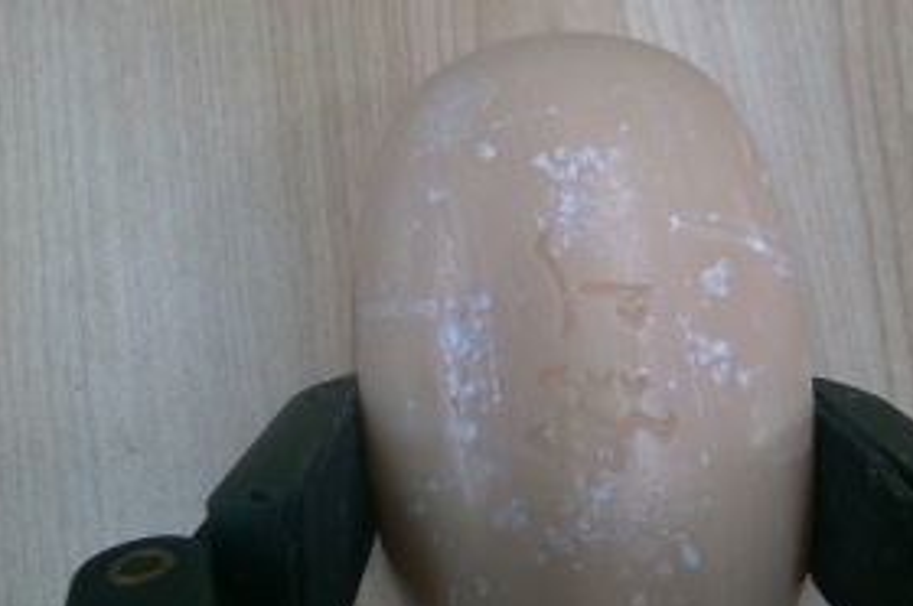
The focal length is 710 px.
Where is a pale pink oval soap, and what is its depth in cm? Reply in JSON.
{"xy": [585, 333], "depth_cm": 7.1}
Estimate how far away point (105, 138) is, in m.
0.112
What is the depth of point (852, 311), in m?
0.108
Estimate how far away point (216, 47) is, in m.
0.113
